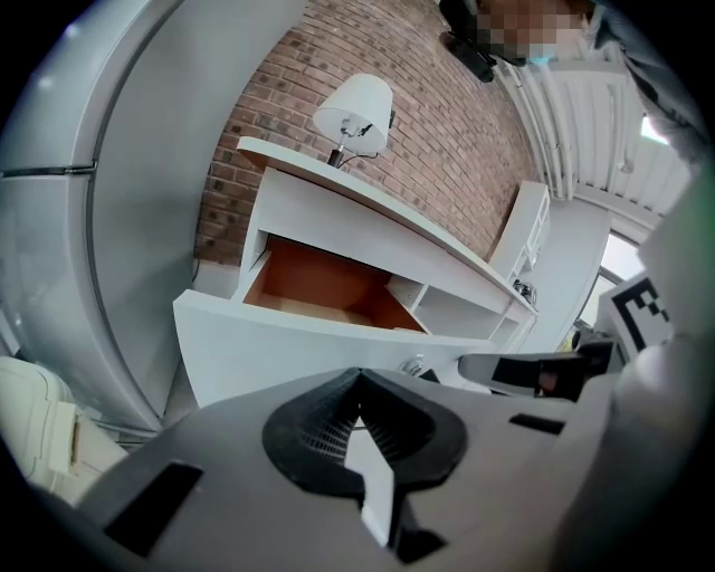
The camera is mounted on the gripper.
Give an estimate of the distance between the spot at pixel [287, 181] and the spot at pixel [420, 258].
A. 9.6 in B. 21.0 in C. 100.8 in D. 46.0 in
A. 9.6 in
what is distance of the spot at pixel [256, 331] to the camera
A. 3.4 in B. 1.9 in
A. 3.4 in
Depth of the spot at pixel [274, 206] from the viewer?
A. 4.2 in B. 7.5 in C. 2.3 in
B. 7.5 in
